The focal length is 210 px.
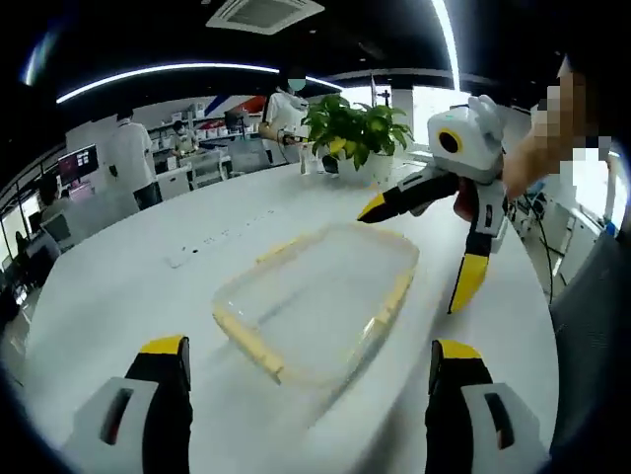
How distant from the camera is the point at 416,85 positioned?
12.298 ft

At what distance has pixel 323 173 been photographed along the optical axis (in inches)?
35.87

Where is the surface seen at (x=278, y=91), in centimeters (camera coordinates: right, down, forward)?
(-26.3, -114.1, 124.2)

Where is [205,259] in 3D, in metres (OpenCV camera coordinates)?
(-0.182, 0.025, 0.319)

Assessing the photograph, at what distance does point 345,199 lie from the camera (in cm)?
55.5

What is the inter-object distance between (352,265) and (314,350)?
139 mm

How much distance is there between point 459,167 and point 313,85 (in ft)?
22.013

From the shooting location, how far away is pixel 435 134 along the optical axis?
16.2 cm

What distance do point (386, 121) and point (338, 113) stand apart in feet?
0.518

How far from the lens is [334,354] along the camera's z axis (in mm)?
167

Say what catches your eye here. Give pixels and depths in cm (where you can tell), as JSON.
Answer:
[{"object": "white counter", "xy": [128, 286]}, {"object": "clear plastic food container", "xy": [320, 296]}, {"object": "potted plant", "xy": [357, 133], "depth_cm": 58.1}]

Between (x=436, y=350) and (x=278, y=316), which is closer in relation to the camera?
(x=436, y=350)

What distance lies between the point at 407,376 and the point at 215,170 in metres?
3.266

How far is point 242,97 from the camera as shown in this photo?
4.622 metres

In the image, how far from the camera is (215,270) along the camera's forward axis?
0.291 metres

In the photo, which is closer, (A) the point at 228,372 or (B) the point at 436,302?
(A) the point at 228,372

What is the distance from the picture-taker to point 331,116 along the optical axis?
58.8cm

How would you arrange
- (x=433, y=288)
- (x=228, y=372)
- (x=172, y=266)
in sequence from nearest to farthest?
(x=228, y=372) → (x=433, y=288) → (x=172, y=266)
